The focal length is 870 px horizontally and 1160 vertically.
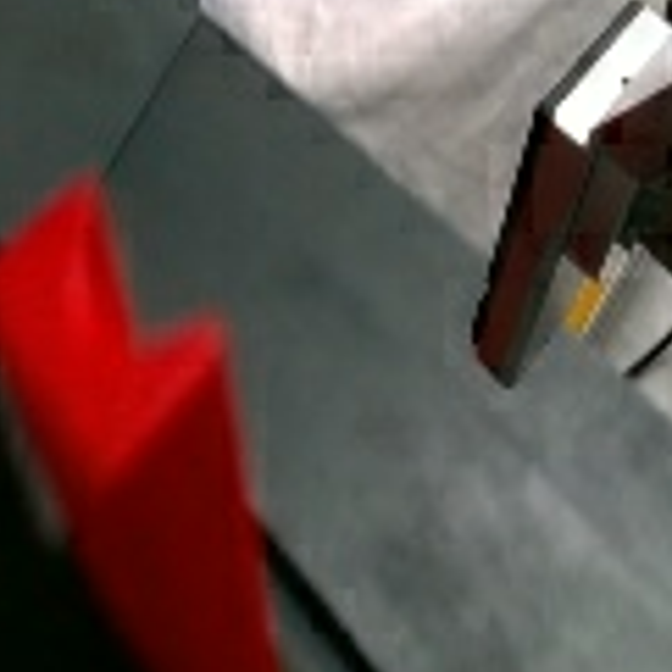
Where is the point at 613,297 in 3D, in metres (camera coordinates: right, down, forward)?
(0.182, -0.020, 0.594)

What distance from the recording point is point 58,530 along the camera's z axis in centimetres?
17.4

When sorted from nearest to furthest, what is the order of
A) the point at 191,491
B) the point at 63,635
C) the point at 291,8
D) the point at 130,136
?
the point at 191,491 → the point at 63,635 → the point at 130,136 → the point at 291,8

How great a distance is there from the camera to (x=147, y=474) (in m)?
0.12

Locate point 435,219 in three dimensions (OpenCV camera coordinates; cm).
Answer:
(6.0, -5.4, 53.6)

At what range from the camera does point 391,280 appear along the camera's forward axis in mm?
503

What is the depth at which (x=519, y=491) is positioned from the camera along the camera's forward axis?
435 millimetres

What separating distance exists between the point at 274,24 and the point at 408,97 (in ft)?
0.41

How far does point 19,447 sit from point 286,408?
27.0cm

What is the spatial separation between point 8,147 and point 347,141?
8.58 inches

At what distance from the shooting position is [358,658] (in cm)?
38.5

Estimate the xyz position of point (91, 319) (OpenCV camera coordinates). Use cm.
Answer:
(-3.6, -0.2, 12.5)

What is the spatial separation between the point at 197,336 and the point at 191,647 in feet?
0.16

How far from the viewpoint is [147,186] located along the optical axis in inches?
20.91

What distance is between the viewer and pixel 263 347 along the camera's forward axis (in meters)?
0.47

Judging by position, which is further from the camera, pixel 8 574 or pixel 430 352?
pixel 430 352

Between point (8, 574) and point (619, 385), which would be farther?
point (619, 385)

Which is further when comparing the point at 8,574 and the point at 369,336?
the point at 369,336

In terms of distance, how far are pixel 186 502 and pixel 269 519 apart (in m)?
0.29

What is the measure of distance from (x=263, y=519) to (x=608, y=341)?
11.20 inches

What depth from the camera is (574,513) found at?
0.43 meters

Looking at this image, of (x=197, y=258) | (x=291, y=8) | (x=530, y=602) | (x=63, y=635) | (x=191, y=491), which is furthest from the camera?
(x=291, y=8)

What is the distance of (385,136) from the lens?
2.107ft
